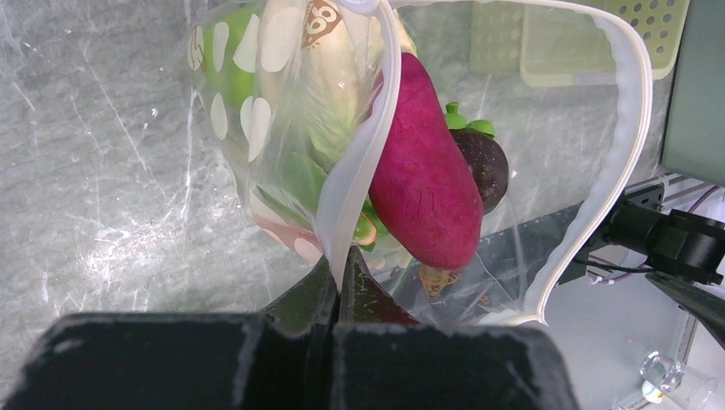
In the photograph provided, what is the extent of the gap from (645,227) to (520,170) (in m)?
0.20

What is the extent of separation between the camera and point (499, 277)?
0.50 metres

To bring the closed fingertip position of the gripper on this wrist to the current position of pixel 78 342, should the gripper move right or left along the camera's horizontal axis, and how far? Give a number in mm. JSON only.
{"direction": "left", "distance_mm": 19}

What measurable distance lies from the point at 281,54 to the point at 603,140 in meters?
0.49

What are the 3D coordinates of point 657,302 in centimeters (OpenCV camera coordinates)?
(56.4, 18.2, 69.6)

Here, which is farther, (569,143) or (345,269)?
(569,143)

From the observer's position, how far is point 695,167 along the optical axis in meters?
0.52

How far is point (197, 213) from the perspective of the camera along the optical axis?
1.070 ft

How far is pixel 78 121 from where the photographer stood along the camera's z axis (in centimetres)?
27.2

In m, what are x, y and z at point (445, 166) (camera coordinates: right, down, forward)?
(0.039, -0.019, 0.172)

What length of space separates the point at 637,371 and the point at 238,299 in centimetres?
83.2

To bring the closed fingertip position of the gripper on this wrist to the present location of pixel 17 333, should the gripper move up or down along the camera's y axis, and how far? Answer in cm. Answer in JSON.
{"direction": "down", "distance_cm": 8.6}

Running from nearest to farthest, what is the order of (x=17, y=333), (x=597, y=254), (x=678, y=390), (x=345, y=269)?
(x=345, y=269) → (x=17, y=333) → (x=597, y=254) → (x=678, y=390)

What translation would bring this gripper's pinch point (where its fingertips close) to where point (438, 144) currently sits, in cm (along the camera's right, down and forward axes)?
(4.2, -4.7, 2.3)

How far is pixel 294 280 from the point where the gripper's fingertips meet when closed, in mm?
250

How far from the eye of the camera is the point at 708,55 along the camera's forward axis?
469mm

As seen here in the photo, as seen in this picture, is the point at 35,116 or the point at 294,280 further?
the point at 294,280

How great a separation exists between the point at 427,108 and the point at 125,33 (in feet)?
0.78

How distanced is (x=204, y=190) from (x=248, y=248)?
0.227ft

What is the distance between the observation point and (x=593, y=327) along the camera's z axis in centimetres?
63.4

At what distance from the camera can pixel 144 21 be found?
26.9 cm

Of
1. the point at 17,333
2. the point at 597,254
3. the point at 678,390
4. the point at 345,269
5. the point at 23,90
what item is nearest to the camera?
the point at 345,269

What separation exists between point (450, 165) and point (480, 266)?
1.113ft

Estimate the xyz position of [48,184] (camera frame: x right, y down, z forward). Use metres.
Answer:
(-0.238, -0.018, 0.277)

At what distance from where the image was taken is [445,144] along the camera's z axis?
17.5 centimetres

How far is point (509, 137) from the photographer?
1.424 feet

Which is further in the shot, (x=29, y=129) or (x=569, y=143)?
(x=569, y=143)
